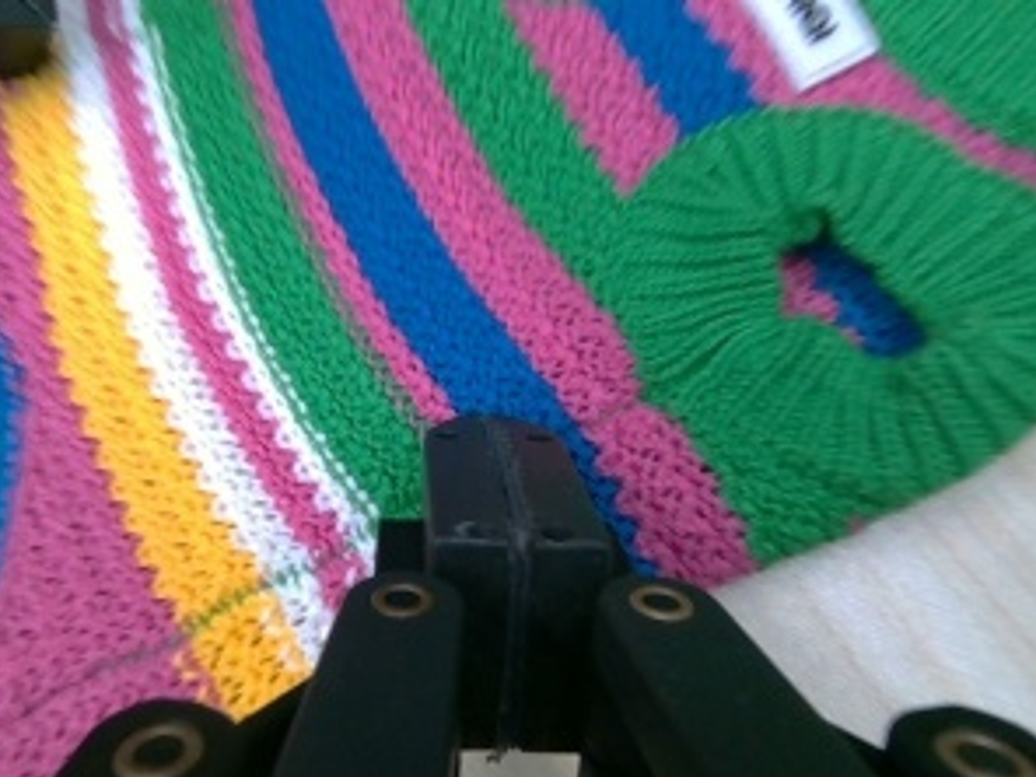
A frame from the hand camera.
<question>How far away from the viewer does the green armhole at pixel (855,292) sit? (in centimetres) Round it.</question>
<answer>about 12 cm</answer>
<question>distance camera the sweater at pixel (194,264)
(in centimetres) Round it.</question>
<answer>about 14 cm</answer>
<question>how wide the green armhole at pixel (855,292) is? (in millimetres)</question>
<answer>about 64 mm</answer>
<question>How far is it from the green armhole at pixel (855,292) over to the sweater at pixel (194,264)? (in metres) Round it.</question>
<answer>about 0.11 m</answer>
